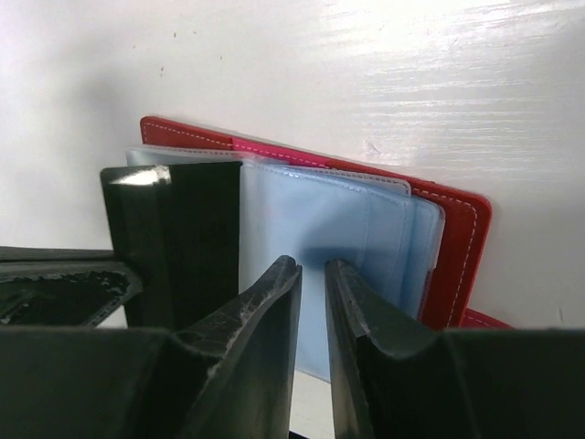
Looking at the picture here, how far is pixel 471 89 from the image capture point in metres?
0.108

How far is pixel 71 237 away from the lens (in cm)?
29.2

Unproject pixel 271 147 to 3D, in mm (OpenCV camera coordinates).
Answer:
(-8, -28, 156)

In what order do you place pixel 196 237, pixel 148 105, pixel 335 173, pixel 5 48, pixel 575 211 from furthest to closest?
1. pixel 5 48
2. pixel 148 105
3. pixel 196 237
4. pixel 335 173
5. pixel 575 211

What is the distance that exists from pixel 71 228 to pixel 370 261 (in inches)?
9.26

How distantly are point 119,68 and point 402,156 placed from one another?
0.146 metres

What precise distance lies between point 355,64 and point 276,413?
10.6 centimetres

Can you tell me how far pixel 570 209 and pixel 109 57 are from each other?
204 mm

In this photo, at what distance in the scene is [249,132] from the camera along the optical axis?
16.2cm

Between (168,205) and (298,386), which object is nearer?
(168,205)

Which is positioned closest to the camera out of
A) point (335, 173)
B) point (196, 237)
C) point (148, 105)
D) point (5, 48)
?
point (335, 173)

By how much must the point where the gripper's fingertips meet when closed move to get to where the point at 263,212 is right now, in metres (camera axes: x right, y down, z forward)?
(-0.019, -0.020, 0.010)

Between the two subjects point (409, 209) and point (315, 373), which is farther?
point (315, 373)

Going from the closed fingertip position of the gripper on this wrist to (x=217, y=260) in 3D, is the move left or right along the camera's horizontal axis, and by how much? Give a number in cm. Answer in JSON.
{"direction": "left", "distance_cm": 4.0}

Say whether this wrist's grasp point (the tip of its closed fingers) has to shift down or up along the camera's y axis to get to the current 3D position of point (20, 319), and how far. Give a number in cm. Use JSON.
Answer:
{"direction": "down", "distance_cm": 2.0}

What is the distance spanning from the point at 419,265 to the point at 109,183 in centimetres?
12.2

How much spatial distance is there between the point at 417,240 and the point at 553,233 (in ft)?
0.129

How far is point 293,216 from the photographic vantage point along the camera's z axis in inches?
5.96

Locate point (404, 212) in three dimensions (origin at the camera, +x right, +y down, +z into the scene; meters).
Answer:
(0.036, -0.002, 0.126)

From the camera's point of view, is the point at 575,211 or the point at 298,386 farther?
the point at 298,386

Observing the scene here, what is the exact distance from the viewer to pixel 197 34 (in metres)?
0.158

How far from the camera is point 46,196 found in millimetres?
291

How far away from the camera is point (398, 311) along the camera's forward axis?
9.0cm

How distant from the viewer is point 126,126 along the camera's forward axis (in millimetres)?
207

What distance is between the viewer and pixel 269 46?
0.142 m

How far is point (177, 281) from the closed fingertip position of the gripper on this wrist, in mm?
59

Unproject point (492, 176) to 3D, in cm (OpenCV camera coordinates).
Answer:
(6.0, -1.3, 11.3)
